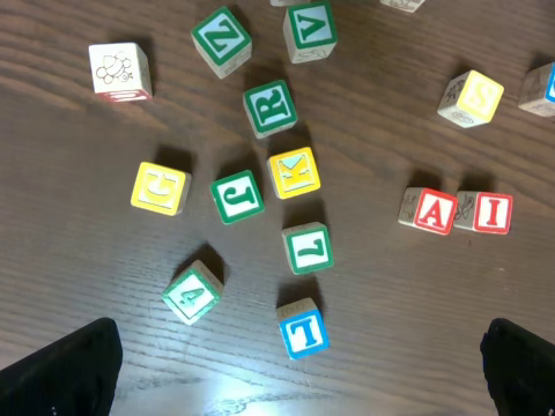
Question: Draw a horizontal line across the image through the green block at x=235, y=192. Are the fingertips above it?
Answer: No.

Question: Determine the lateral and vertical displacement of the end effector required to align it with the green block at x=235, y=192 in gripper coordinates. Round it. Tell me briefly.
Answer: Move the gripper 4 centimeters left and 3 centimeters down.

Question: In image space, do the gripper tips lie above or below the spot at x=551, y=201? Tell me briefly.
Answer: In the photo, the gripper tips are below the spot at x=551, y=201.

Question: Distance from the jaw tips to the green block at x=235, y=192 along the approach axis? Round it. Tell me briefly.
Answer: 16 centimeters forward.

